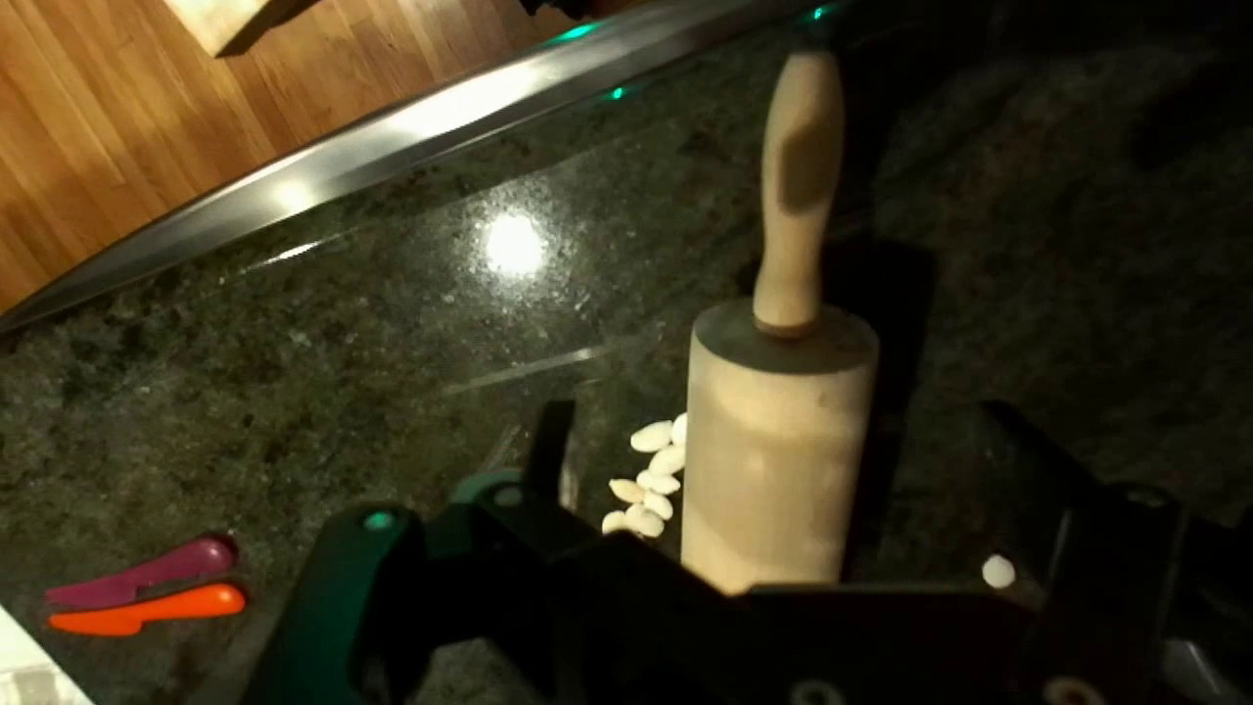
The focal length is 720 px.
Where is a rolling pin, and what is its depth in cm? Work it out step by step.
Pixel: (785, 351)
Opposite edges: (699, 316), (870, 328)
Size in pixels = √((870 − 699)² + (328 − 316)²) = 171 px
Real size ≈ 5.6 cm
Depth = focal length × real size ÷ size in pixels = 720 × 5.6 ÷ 171 = 23.6 cm
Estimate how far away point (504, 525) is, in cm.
10.9
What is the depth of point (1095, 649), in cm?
7.6
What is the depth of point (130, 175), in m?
1.433
